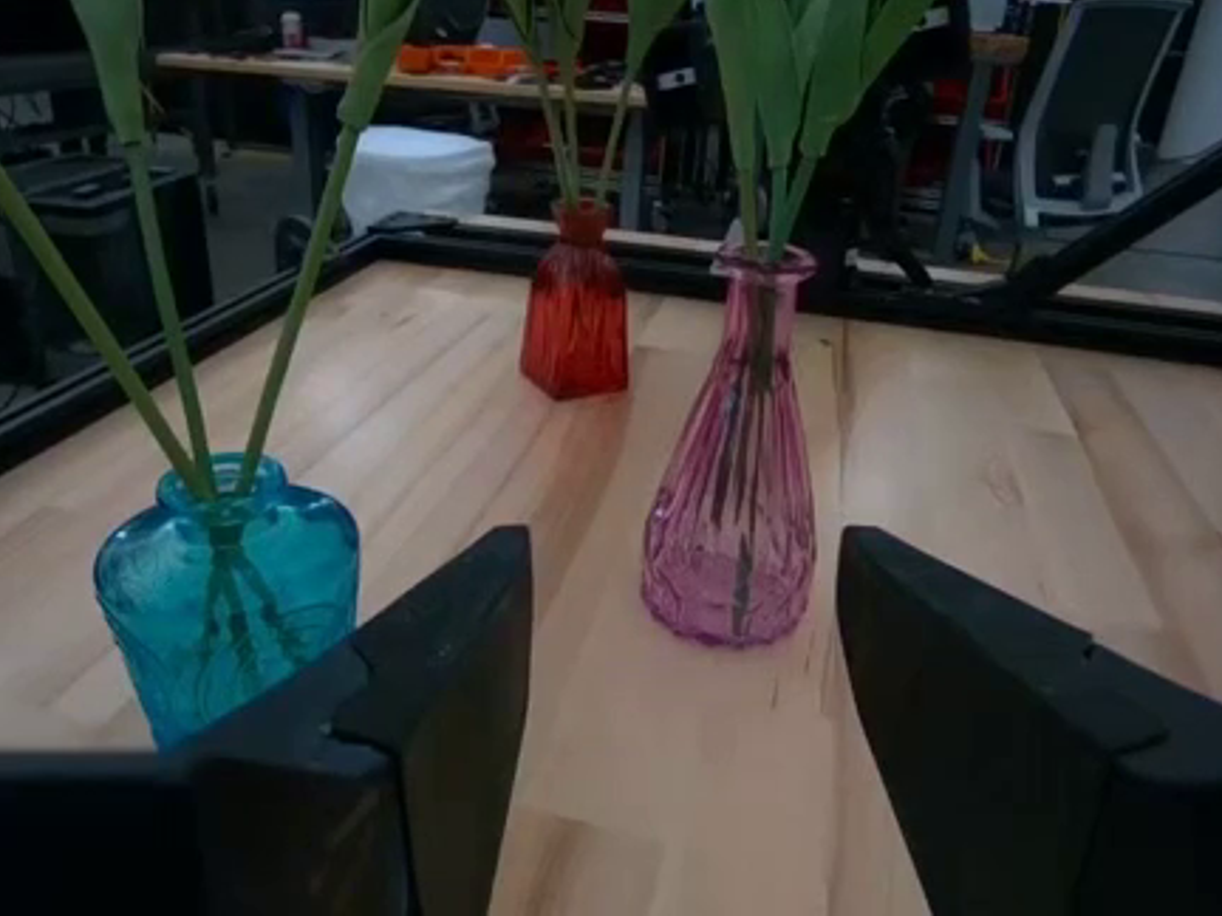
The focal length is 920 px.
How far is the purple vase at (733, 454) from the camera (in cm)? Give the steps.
Physical size ≈ 14.2 cm
Opposite edges: (725, 642), (742, 253)
Size in pixels = √((742 − 725)² + (642 − 253)²) = 389 px
Distance = focal length × physical size ÷ size in pixels = 920 × 14.2 ÷ 389 = 33.6 cm
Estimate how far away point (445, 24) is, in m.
3.30
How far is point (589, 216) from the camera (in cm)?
50.7
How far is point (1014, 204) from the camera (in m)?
2.92
